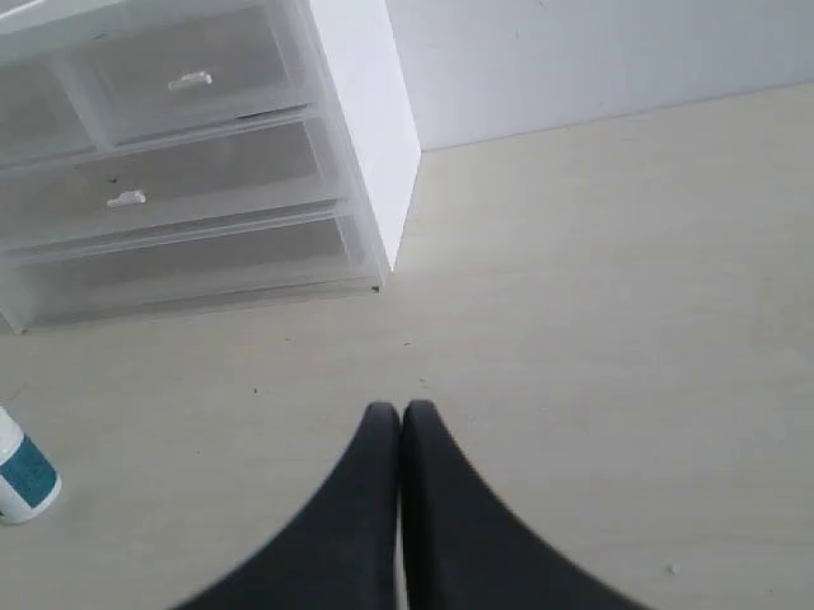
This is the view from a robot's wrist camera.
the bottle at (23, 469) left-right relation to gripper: left
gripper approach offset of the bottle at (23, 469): 20 cm
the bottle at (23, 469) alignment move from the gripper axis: left by 22 cm, down by 16 cm
